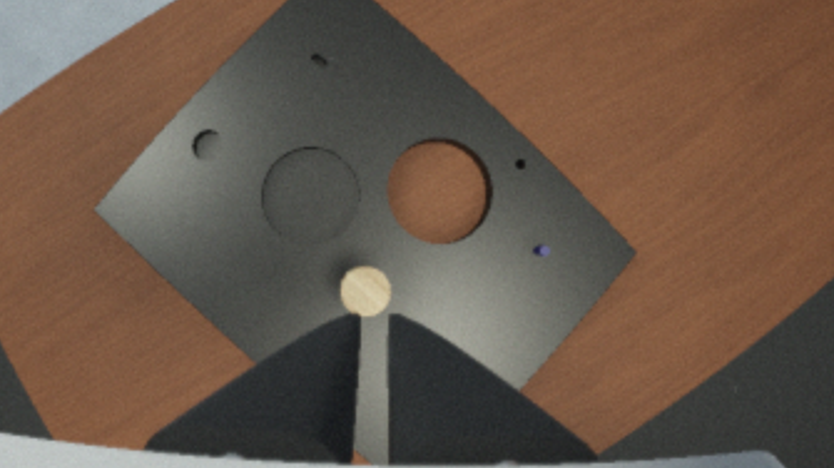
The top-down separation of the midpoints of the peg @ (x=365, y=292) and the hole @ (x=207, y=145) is 10.0 cm.
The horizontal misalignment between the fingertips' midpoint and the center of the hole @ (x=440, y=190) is 6.3 cm.
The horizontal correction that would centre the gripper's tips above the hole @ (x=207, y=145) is 9.9 cm.
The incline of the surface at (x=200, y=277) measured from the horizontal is 0°.
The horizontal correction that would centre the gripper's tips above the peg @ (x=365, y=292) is 0.5 cm.
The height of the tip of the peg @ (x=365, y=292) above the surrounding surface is 2.5 cm.
